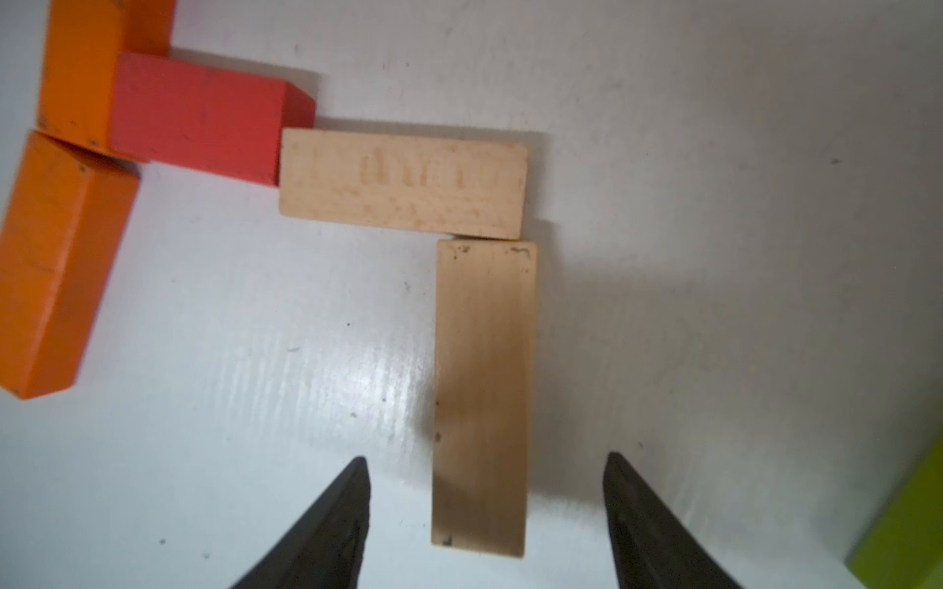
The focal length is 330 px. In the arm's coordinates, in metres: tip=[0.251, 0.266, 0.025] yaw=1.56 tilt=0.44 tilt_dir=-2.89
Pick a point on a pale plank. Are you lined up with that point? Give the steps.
Pale plank: at (481, 398)
Going straight down, the gripper lands at: (480, 477)
Error right in the picture ~ 0.001 m
Error up in the picture ~ 0.022 m
Picture right, in the arm's axes = (cos(yaw), sin(yaw)) = (cos(1.56), sin(1.56)) = (0.011, 1.000)
Picture up, in the arm's axes = (-sin(yaw), cos(yaw)) = (-1.000, 0.011)
Move = error right * picture right + error up * picture up = 0.001 * (0.011, 1.000) + 0.022 * (-1.000, 0.011) = (-0.022, 0.001) m
Goal = tip + move = (0.251, 0.266) + (-0.022, 0.001) = (0.229, 0.267) m
Length of the move = sqrt((-0.022)**2 + 0.001**2) = 0.022 m
Lined up (within 0.02 m)? 0.022 >= 0.02, so no
